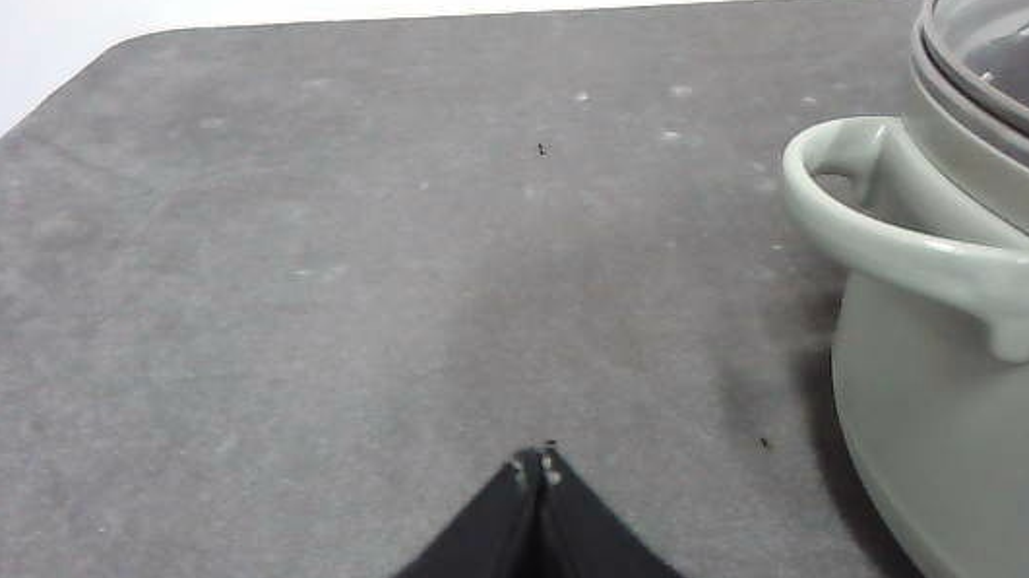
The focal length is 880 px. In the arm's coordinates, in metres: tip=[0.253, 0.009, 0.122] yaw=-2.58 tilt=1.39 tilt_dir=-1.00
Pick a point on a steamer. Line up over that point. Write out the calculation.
Steamer: at (1018, 394)
Spot straight below the gripper: below the picture
Offset right in the picture ≈ 0.099 m
Offset up in the picture ≈ 0.046 m
Picture right, in the arm's axes = (cos(yaw), sin(yaw)) = (cos(-2.58), sin(-2.58)) = (-0.846, -0.533)
Picture up, in the arm's axes = (-sin(yaw), cos(yaw)) = (0.533, -0.846)
Move = offset right × picture right + offset up × picture up = 0.099 × (-0.846, -0.533) + 0.046 × (0.533, -0.846) = (-0.059, -0.092) m
Target = tip + move = (0.253, 0.009) + (-0.059, -0.092) = (0.194, -0.083) m
Distance to move = √((-0.059)² + (-0.092)²) = 0.109 m
Lined up before the move (within 0.02 m)? 0.109 ≥ 0.02, so no
